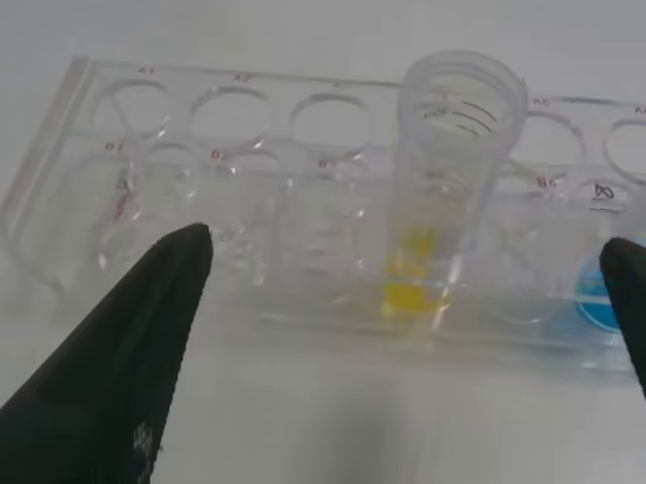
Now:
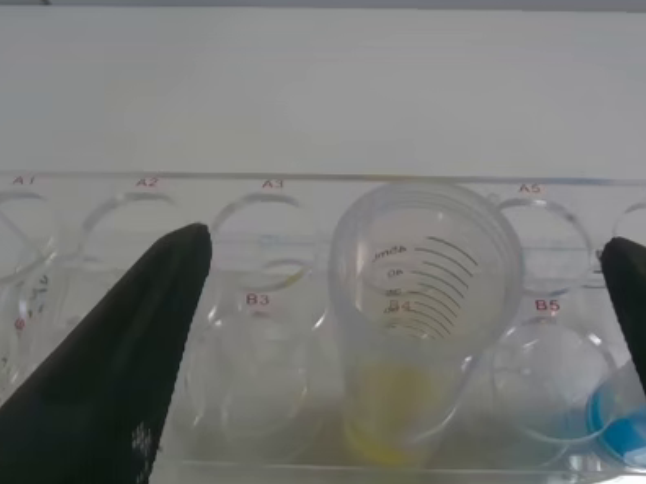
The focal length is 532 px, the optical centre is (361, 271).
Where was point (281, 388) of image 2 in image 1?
[327, 263]
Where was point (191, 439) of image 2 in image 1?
[252, 299]
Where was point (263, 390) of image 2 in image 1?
[313, 263]
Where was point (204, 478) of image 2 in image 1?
[261, 329]
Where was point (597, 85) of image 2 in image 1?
[612, 48]
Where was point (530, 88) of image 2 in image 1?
[553, 47]
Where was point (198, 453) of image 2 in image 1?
[257, 310]
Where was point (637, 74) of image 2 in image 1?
out of view
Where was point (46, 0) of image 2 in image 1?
out of view
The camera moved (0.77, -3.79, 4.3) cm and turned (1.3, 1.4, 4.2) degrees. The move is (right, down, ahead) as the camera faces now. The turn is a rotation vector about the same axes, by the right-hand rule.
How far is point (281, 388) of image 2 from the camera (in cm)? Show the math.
Same point in image 1: (327, 263)
Lens distortion: small
With the camera's turn undone = (327, 263) rotated by (-1.3, -1.4, -4.2) degrees = (314, 278)
Disparity in y = 278 − 388 = -110 px
Pixels from centre = 278 − 271 = 7 px
Depth = (focal length × move down − pixels from centre × move ahead) ÷ disparity = (532 × (-3.79) − 7 × 4.3) ÷ (-110) = (-2016.28 − 30.1) ÷ (-110) = -2046.38 ÷ (-110) = 18.6 cm
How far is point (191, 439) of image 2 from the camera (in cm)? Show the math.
Same point in image 1: (252, 299)
Lens distortion: small
With the camera's turn undone = (252, 299) rotated by (-1.3, -1.4, -4.2) degrees = (241, 320)
Disparity in y = 320 − 439 = -119 px
Pixels from centre = 320 − 271 = 49 px
Depth = (focal length × move down − pixels from centre × move ahead) ÷ disparity = (532 × (-3.79) − 49 × 4.3) ÷ (-119) = (-2016.28 − 210.7) ÷ (-119) = -2226.98 ÷ (-119) = 18.7 cm
